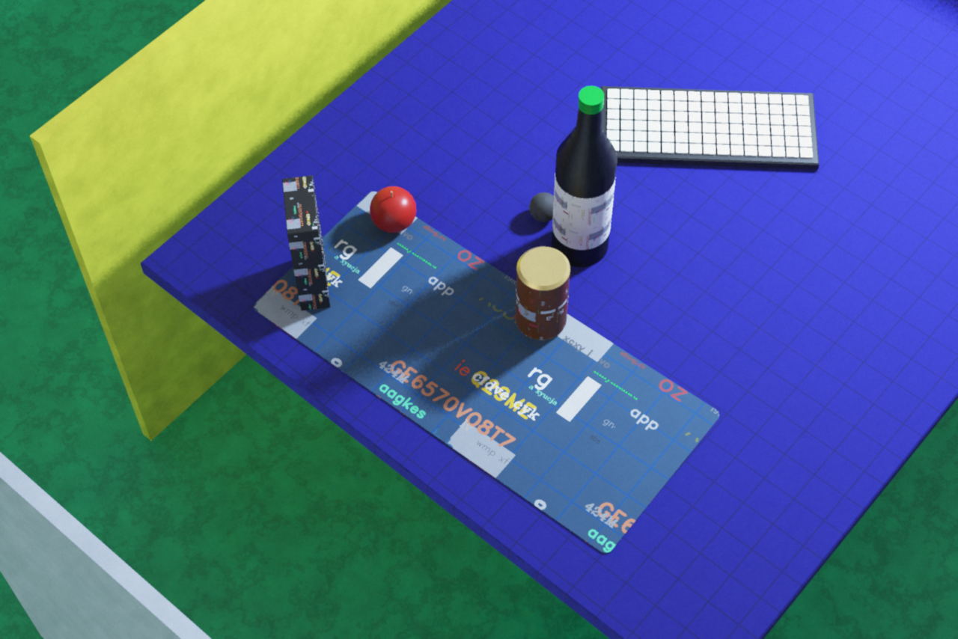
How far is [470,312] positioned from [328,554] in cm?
69.0

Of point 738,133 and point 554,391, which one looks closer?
point 554,391

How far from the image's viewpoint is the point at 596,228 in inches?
80.94

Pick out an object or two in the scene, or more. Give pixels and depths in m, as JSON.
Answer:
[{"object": "can", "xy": [542, 292], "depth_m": 1.964}, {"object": "bottle", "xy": [584, 185], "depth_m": 1.976}]

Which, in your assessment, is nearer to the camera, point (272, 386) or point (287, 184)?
point (287, 184)

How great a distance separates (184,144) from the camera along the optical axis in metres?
2.30

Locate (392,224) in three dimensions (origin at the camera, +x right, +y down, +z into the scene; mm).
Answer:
(-114, -126, 2116)

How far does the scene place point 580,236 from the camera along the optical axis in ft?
6.77

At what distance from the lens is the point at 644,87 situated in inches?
89.55

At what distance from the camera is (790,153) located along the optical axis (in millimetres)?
2204

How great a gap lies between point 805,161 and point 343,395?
718mm

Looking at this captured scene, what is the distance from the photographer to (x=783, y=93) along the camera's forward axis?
2.27m

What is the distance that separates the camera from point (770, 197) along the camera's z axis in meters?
2.18

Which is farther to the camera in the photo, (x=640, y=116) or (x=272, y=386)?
(x=272, y=386)

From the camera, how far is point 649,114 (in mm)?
2244

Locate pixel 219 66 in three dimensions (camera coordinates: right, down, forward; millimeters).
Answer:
(-367, -358, 2265)

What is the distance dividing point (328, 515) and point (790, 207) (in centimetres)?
94.6

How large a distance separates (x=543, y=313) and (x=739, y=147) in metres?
0.42
